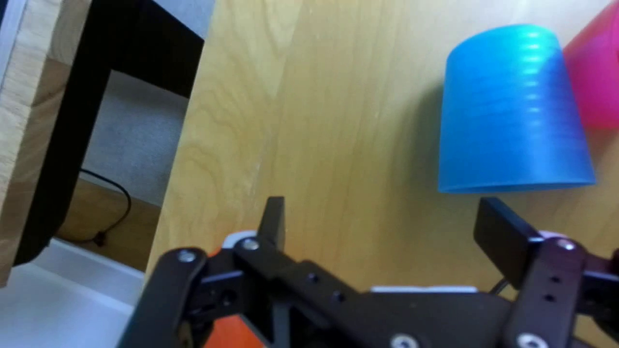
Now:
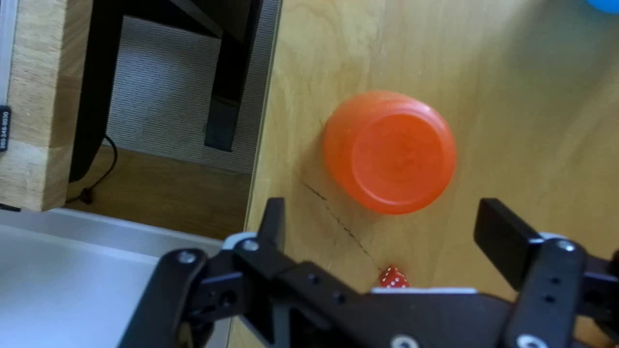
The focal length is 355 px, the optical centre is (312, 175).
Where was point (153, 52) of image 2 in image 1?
[177, 117]
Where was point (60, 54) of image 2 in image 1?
[14, 165]
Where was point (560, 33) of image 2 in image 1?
[416, 209]
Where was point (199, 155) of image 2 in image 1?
hidden
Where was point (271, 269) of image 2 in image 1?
on the gripper
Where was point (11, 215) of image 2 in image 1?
hidden
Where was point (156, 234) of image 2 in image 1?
hidden
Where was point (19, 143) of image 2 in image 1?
out of view
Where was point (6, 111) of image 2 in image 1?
out of view
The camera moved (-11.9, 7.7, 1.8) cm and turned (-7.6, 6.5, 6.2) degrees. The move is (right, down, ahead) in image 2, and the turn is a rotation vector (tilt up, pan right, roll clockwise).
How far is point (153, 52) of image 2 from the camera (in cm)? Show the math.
Match in image 1: (177, 117)
Lens distortion: small
Without the rotation = (177, 117) rotated by (7.6, -6.5, -6.2) degrees = (115, 82)
Parallax in x = 115 - 153 = -38 px
Pixels from centre = 115 - 312 = -197 px
Depth = (focal length * move right - pixels from centre * move ahead) / parallax = (355 * (-11.9) - (-197) * 1.8) / (-38) = (-4224.5 - (-354.6)) / (-38) = -3869.9 / (-38) = 101.8 cm
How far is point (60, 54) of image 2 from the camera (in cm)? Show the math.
Match in image 1: (14, 165)
Lens distortion: small
Without the rotation = (14, 165) rotated by (7.6, -6.5, -6.2) degrees = (-67, 152)
Parallax in x = -67 - 60 = -127 px
Pixels from centre = -67 - 312 = -379 px
Depth = (focal length * move right - pixels from centre * move ahead) / parallax = (355 * (-11.9) - (-379) * 1.8) / (-127) = (-4224.5 - (-682.2)) / (-127) = -3542.3 / (-127) = 27.9 cm
